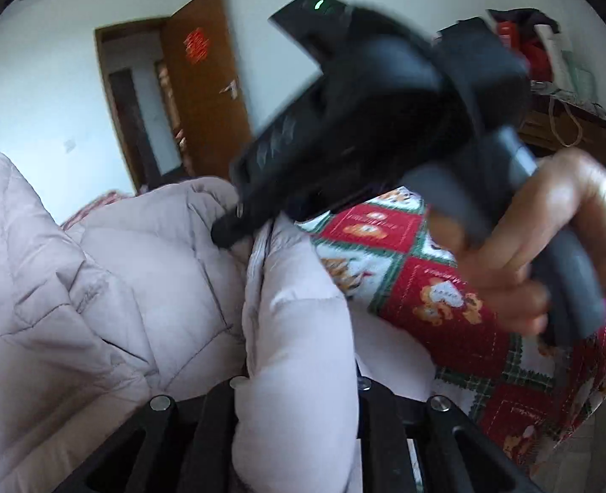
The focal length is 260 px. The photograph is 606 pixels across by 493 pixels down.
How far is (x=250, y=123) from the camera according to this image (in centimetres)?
194.1

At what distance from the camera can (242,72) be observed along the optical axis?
5.422 ft

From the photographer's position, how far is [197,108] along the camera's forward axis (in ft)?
6.787

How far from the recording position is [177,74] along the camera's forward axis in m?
1.896

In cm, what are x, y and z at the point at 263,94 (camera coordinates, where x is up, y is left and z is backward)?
(111.4, 27.9, -170.4)

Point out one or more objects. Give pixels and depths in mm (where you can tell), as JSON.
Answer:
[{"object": "wooden dresser", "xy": [566, 129]}, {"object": "brown door", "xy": [206, 79], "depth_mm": 1796}, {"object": "pale pink quilted coat", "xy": [125, 291]}]

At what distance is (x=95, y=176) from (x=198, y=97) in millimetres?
1112

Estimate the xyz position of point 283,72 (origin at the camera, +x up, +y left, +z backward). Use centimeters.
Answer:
(117.2, 12.1, -151.4)

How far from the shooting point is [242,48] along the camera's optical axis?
4.943 feet

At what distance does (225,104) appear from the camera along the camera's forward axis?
1.904 m

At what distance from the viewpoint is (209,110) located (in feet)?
6.639

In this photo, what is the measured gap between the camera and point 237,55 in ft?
5.136
